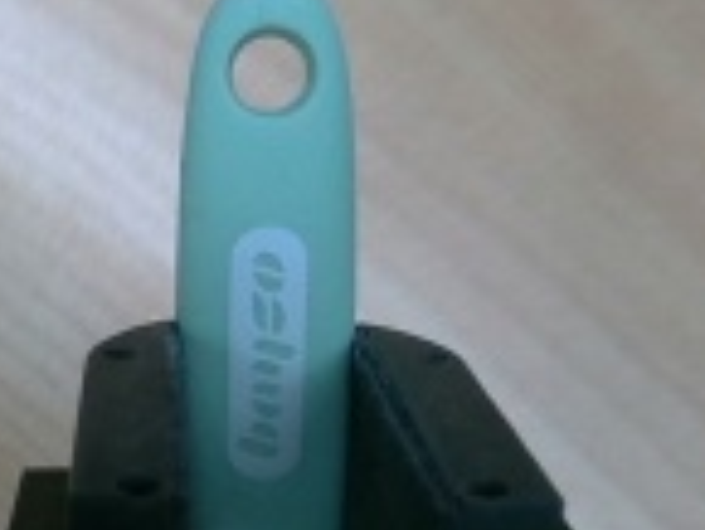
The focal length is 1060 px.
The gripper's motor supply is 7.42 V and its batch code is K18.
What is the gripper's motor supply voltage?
7.42 V
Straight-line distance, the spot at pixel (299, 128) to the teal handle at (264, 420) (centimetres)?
3
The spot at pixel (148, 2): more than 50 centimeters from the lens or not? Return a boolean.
false
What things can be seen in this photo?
A teal handle with a hole and a pale label, dark gripper jaws, and a light wood-look surface.
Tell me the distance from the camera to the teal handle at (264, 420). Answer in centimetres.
10
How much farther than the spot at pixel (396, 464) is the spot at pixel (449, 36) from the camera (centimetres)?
11
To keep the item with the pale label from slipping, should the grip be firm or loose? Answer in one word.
Firm
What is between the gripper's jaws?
A teal handle
